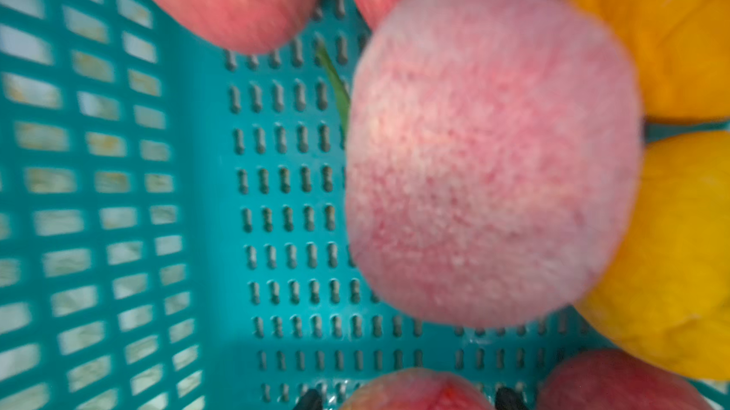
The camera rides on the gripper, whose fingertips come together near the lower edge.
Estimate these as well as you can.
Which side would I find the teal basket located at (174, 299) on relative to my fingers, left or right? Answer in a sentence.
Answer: With the gripper as reference, the teal basket located at (174, 299) sits to the left.
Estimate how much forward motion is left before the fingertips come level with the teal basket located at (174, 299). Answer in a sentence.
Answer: In the gripper's forward direction, the gap from the tips to the teal basket located at (174, 299) measures 23mm.
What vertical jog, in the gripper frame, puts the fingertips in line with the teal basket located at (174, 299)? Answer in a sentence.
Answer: For the arm to point straight at the teal basket located at (174, 299), its up/down shift in the tool frame is 23mm up.
